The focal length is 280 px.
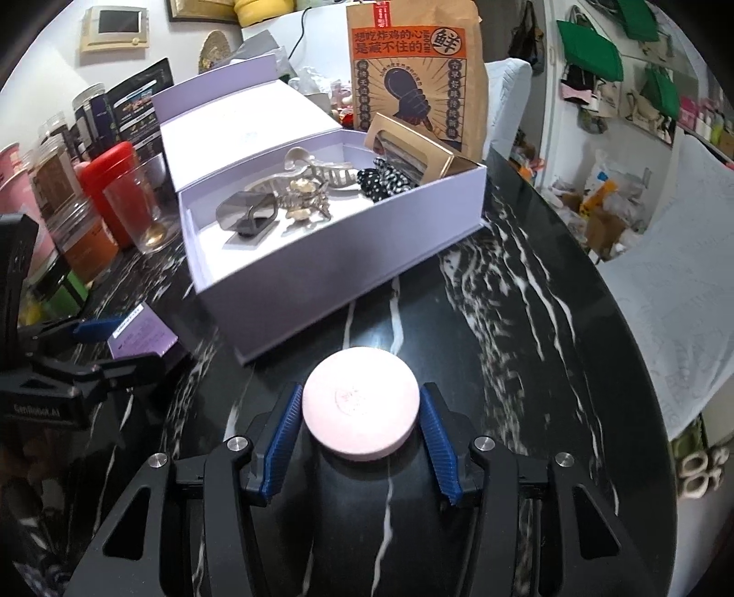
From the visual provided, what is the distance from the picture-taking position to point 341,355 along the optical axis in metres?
0.125

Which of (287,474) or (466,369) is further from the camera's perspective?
(466,369)

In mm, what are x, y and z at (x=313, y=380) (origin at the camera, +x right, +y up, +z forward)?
(-21, -29, 119)

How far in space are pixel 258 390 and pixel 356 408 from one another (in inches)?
2.68

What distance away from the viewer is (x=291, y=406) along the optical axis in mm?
104

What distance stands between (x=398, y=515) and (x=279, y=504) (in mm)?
54

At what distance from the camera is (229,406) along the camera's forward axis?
141 mm

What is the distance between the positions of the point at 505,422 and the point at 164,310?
263 millimetres

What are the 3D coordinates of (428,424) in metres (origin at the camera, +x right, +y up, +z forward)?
(0.025, -0.041, 0.098)

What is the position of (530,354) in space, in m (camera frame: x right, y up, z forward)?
(0.098, -0.024, 0.142)

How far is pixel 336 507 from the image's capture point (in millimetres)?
103

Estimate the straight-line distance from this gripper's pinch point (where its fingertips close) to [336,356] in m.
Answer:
0.022

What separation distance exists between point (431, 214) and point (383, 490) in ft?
0.550

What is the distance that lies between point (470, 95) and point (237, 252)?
11.30 inches

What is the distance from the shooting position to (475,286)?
0.595ft

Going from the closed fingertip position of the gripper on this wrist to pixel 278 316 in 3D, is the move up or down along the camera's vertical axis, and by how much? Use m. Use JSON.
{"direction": "up", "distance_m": 0.035}

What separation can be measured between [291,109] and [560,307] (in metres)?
0.403

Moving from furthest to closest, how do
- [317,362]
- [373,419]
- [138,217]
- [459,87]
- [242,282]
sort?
[138,217]
[459,87]
[317,362]
[242,282]
[373,419]

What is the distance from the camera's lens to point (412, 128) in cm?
19.2

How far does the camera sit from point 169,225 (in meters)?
0.273

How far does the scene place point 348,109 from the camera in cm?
45.0

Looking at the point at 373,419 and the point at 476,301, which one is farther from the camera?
the point at 476,301

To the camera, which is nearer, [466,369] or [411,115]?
[466,369]

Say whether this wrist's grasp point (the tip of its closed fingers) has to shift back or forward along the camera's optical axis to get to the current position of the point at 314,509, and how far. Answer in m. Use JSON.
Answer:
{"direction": "back", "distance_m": 0.026}

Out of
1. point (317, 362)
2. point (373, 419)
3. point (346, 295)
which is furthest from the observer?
point (346, 295)

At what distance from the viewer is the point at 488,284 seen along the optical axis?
182 millimetres

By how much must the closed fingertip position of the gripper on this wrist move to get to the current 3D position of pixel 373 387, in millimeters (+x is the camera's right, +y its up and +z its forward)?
(4, 6, -16)
